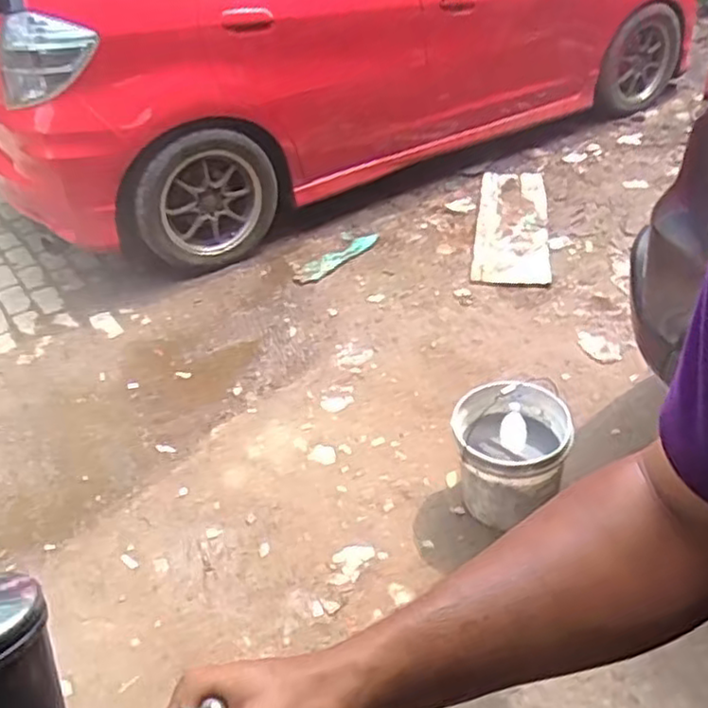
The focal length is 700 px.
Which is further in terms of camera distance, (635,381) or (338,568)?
(635,381)

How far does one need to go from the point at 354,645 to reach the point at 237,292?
228.4cm

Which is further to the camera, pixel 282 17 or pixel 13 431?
pixel 282 17

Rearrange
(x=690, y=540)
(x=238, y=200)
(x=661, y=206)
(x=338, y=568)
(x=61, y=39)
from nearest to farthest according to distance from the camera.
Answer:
1. (x=690, y=540)
2. (x=661, y=206)
3. (x=338, y=568)
4. (x=61, y=39)
5. (x=238, y=200)

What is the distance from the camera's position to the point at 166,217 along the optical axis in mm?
2503

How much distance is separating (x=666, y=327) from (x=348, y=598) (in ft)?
2.966

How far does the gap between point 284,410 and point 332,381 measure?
17.0 centimetres

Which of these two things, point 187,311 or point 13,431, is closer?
point 13,431

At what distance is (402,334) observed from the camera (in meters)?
2.315

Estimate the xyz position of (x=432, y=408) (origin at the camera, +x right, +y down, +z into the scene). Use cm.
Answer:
(22.1, 15.4, 198.2)

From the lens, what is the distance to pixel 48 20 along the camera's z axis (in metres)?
2.288

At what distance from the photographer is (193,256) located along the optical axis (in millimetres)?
2646

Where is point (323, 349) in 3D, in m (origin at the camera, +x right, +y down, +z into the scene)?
(-0.101, -0.014, 2.300)

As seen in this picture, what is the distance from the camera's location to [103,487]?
1.922 metres

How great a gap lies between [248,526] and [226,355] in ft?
2.491

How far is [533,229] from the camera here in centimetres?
275.5

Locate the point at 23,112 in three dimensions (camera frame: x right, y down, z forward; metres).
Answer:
(-1.132, -0.827, 2.399)

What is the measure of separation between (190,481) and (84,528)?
290 millimetres

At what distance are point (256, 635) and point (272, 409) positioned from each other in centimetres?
74.4

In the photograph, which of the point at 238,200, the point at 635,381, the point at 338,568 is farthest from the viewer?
the point at 238,200

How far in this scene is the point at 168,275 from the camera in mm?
2624

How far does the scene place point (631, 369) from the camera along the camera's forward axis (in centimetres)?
204.9

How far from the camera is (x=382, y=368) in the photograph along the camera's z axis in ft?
7.086
